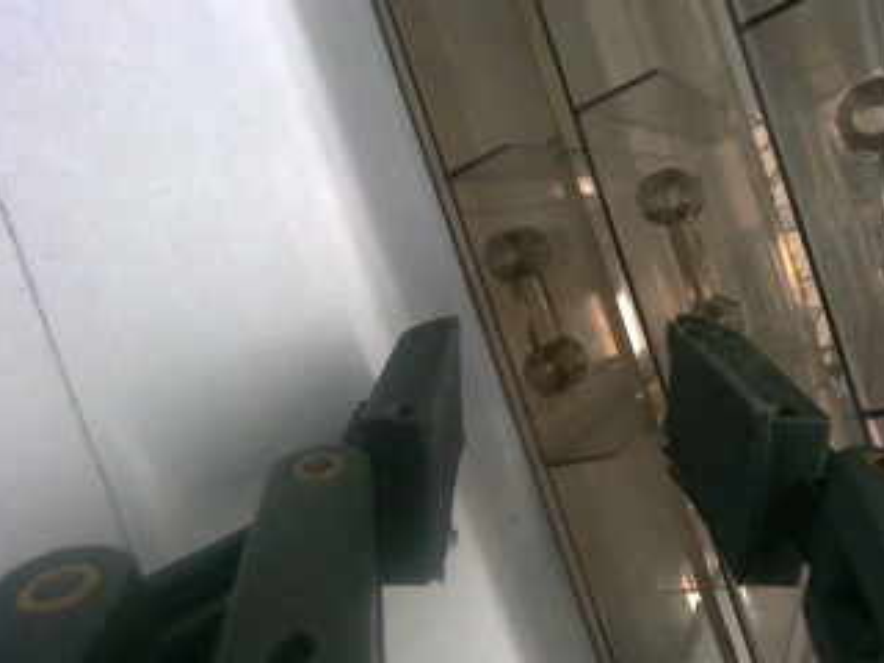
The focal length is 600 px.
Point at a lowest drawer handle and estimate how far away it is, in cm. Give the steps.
Pixel: (556, 363)
Opposite edges: (510, 230), (563, 390)
Apparent size = √((563 − 510)² + (390 − 230)²) = 169 px
Physical size ≈ 3.7 cm
Depth = focal length × physical size / apparent size = 600 × 3.7 / 169 = 13.1 cm
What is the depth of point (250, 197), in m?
0.10
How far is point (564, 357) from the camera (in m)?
0.13
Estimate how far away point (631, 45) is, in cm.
11.2
